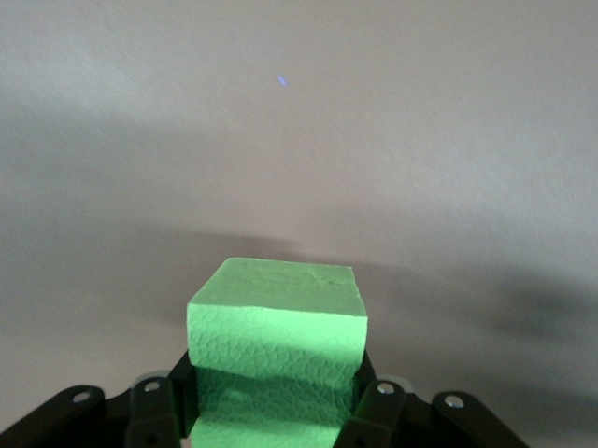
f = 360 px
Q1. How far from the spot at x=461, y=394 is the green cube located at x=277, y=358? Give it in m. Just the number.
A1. 0.059

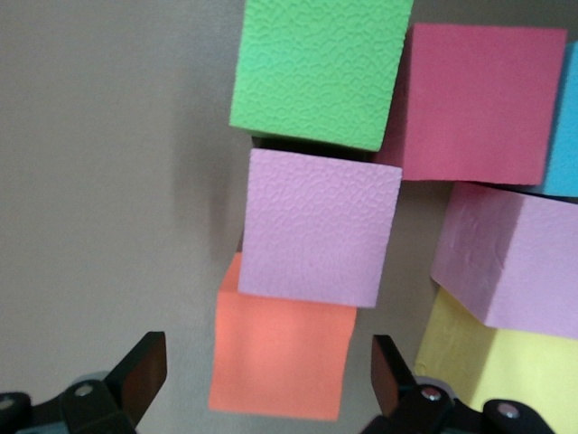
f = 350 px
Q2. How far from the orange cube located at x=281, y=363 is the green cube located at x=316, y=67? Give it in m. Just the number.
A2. 0.123

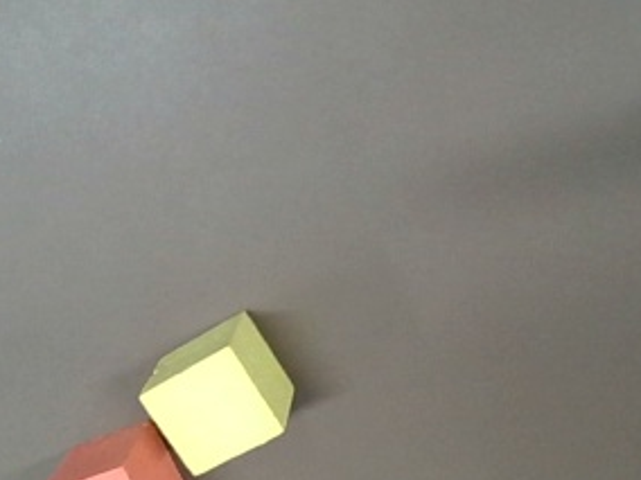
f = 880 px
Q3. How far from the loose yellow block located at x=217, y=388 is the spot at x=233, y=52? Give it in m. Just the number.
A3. 0.190

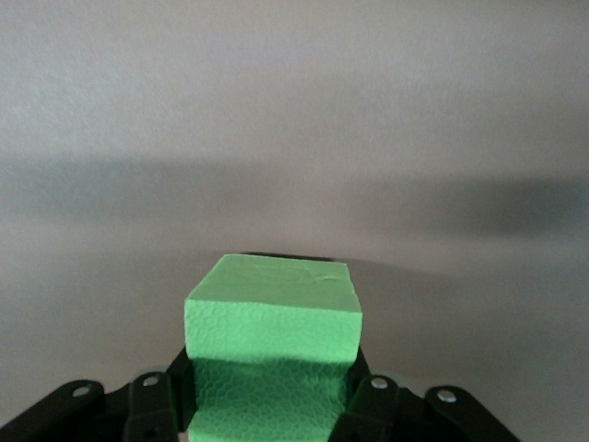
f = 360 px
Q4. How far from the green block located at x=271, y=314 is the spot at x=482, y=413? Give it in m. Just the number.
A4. 0.068

